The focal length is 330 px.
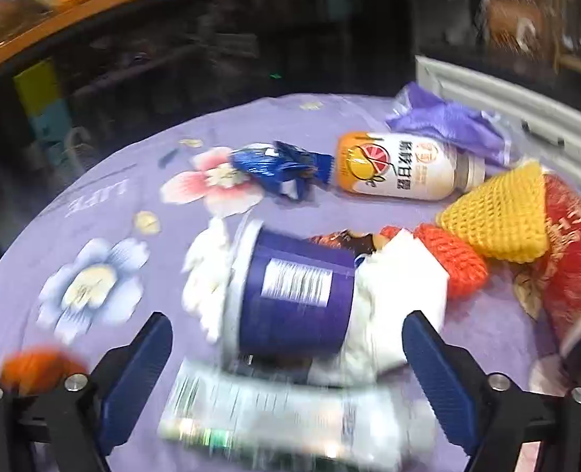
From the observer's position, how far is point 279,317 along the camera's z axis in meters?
0.149

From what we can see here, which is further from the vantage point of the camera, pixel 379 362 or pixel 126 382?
pixel 379 362

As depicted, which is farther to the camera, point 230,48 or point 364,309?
point 230,48

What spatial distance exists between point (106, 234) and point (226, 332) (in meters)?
0.266

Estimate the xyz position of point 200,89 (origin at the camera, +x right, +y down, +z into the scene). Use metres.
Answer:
(-0.467, -0.765, 1.544)

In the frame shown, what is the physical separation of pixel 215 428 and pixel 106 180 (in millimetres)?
433

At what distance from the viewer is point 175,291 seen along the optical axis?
0.855ft

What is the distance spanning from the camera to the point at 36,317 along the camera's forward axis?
0.825 ft

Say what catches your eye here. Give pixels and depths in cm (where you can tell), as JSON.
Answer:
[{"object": "milk carton", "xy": [285, 421], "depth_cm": 13.0}, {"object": "yellow foam net", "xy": [501, 216]}]

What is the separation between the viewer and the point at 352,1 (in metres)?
1.200

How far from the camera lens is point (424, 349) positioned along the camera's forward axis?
9.5 centimetres

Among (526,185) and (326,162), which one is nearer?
(526,185)

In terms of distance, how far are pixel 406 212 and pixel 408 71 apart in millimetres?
1229

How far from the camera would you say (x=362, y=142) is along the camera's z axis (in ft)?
0.936

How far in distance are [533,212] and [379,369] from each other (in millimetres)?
147

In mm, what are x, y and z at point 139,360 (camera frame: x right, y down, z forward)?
(-44, 37, 84)

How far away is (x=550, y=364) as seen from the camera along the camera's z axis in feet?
0.512

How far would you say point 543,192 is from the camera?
0.184 m
